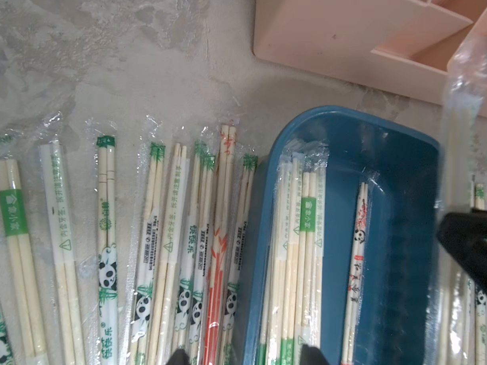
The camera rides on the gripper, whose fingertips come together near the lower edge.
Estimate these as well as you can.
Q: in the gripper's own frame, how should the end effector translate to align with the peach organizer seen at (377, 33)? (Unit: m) 0.088 metres to the right; 0.108 metres up
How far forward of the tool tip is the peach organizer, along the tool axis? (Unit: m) 0.151 metres
